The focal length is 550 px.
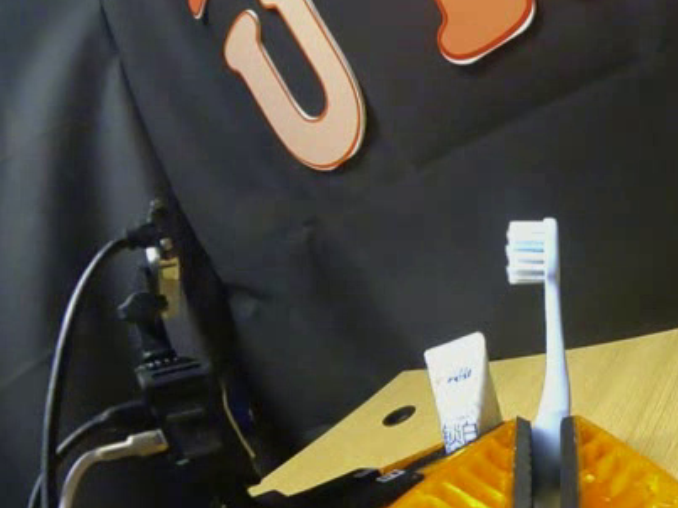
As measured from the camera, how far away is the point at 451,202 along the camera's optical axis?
62.0 centimetres

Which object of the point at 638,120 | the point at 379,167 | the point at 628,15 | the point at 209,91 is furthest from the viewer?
the point at 209,91

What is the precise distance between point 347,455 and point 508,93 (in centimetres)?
53.8

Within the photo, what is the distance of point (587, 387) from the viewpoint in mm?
498

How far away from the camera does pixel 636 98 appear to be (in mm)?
384

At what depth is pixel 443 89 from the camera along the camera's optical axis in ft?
1.759

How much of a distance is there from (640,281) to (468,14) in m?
0.356

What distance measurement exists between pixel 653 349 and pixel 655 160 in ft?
0.764

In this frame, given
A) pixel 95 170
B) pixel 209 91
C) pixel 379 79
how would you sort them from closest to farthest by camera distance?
pixel 379 79, pixel 209 91, pixel 95 170

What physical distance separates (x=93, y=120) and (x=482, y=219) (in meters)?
0.904

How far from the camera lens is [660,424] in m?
0.368

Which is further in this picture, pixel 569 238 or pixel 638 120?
pixel 569 238

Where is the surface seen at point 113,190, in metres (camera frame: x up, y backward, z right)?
(0.128, -1.078, -0.494)

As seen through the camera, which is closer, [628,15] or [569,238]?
[628,15]

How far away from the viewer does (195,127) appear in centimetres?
102.3

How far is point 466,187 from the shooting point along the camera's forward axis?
1.931 feet

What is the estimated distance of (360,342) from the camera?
97.9 cm

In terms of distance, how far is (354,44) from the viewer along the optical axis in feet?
1.968

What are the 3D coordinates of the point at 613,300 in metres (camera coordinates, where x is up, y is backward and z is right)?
(-0.063, -0.527, 0.291)

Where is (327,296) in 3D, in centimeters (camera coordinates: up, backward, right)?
(-8.6, -96.7, -2.4)

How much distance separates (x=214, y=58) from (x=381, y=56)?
0.471 metres

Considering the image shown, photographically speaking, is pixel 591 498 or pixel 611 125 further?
pixel 611 125

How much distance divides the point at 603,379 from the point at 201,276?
0.812 metres
